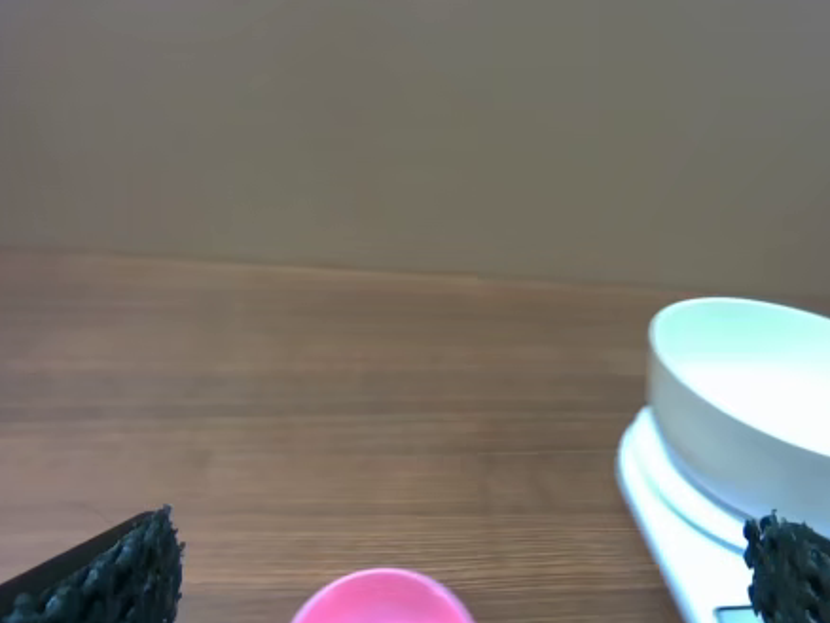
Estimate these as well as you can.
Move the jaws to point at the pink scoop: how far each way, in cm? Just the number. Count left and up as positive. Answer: (3.9, -14.8)
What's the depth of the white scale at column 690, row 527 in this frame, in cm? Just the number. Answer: 32.4
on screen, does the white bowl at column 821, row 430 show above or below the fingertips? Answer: above
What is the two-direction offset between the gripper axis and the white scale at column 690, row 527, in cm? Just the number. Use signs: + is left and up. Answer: (-11.2, -16.4)
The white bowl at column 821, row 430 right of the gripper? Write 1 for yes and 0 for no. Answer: 1
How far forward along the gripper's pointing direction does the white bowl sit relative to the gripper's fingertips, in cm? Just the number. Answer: 24.6
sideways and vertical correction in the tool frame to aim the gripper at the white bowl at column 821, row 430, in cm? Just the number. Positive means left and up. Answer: (-21.5, -15.2)
